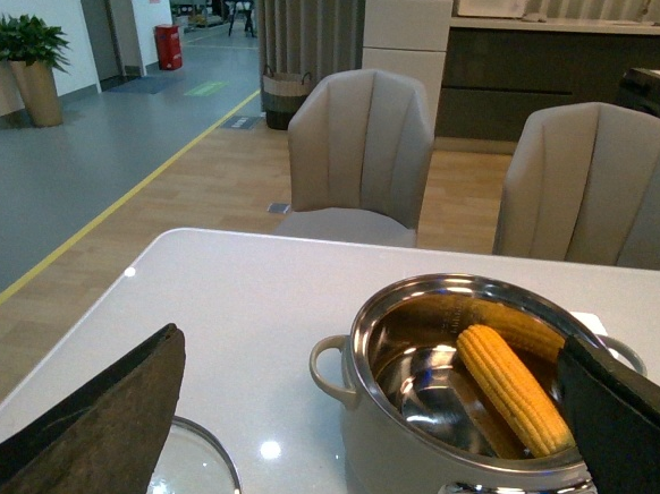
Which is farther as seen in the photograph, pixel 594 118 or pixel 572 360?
pixel 594 118

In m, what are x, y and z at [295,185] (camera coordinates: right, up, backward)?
(-0.121, 0.216, -1.589)

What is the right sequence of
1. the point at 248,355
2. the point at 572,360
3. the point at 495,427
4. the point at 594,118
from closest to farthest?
the point at 572,360 → the point at 495,427 → the point at 248,355 → the point at 594,118

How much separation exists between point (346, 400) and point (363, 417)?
0.020 metres

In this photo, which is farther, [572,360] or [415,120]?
[415,120]

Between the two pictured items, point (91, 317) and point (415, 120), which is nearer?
point (91, 317)

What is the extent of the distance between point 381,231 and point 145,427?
147.3 cm

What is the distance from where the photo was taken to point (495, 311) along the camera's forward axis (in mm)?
491

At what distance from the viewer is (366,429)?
377 millimetres

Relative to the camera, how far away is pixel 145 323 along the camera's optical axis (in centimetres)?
65.1

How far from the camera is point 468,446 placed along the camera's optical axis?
444 millimetres

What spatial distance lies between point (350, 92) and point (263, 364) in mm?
1102

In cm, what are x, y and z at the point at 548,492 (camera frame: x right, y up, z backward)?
(15.2, -17.1, -31.2)

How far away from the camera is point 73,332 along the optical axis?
0.630 metres

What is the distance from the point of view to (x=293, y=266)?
2.573 ft

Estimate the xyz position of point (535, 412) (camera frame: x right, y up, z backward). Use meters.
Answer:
(0.184, -0.148, -0.401)

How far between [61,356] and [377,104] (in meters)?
1.171

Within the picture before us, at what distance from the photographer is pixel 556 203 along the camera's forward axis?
1196mm

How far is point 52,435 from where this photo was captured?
0.213 feet

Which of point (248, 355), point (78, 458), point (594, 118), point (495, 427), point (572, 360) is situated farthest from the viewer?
point (594, 118)

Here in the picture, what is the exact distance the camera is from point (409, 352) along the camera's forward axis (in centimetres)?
51.1
